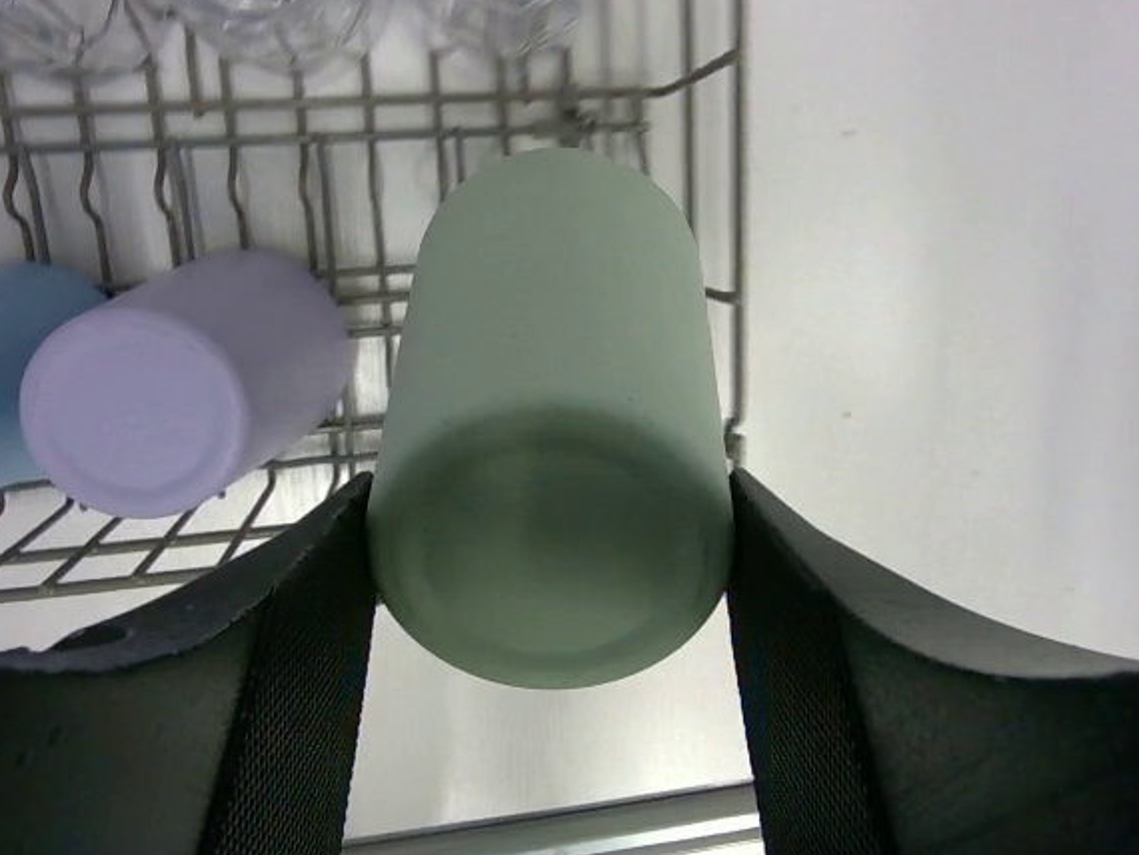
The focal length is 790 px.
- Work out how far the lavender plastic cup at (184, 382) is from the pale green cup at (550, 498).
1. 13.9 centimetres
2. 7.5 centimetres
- 1
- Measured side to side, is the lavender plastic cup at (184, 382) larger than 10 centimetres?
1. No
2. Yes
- 1
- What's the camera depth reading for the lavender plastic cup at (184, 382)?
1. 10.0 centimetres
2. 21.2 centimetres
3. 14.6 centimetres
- 2
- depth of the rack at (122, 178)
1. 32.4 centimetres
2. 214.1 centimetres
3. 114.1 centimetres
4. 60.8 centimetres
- 1
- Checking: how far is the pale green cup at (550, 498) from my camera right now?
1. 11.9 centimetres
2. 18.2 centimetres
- 1
